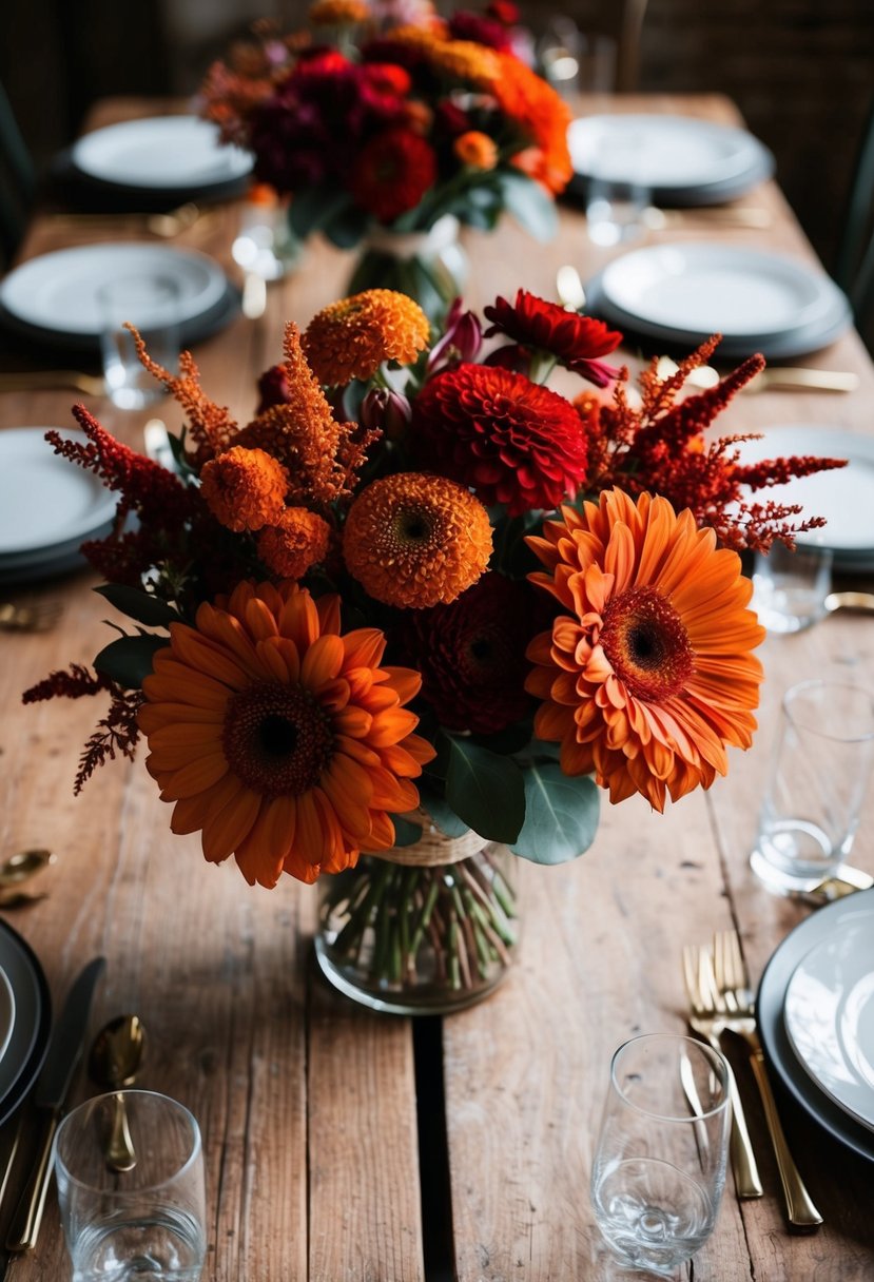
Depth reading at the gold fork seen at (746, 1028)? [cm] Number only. 117.4
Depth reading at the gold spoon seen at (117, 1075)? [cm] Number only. 114.6
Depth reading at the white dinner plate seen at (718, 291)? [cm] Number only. 193.9
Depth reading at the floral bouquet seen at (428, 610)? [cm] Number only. 103.2
